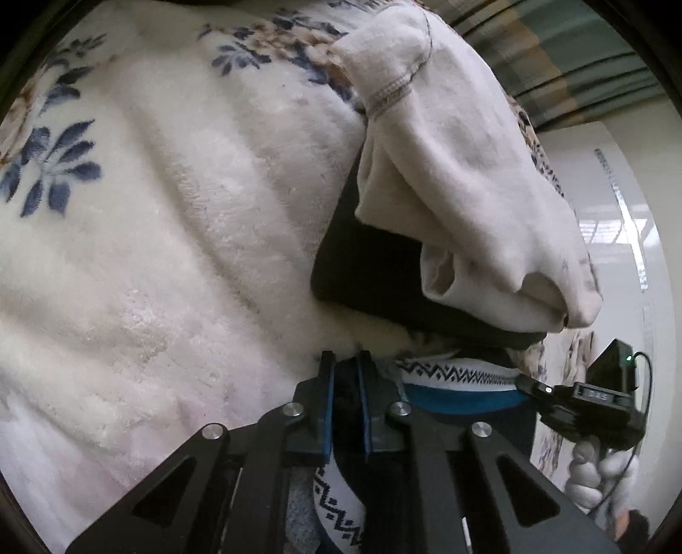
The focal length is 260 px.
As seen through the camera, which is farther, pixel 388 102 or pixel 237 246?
pixel 237 246

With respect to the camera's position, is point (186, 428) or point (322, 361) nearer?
point (186, 428)

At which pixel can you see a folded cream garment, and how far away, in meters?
[464,179], 0.080 meters

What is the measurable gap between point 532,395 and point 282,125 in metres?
0.246

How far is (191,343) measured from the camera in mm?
91

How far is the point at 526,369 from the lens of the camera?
28.8cm

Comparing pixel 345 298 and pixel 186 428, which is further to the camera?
pixel 345 298

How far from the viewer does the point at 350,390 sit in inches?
4.60

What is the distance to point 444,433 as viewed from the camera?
0.067 meters

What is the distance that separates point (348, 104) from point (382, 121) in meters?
0.132

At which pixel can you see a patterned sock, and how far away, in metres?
[451, 383], 0.148 metres

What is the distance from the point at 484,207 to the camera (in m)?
0.084

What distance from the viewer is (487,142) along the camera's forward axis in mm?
86

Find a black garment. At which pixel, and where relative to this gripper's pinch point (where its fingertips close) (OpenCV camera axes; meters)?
(375, 272), offset (0.017, -0.043, -0.006)

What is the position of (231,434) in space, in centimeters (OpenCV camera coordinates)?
(-3.5, 4.6, 6.8)

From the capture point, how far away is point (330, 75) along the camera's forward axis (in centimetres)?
15.7

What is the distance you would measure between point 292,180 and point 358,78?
0.236ft

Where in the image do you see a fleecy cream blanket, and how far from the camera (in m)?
(179,238), 0.092 m

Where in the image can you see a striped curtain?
[567,56]

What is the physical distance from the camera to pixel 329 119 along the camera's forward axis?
149mm

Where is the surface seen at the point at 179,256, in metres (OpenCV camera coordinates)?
(-0.066, -0.013, 0.092)

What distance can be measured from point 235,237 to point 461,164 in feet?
0.318
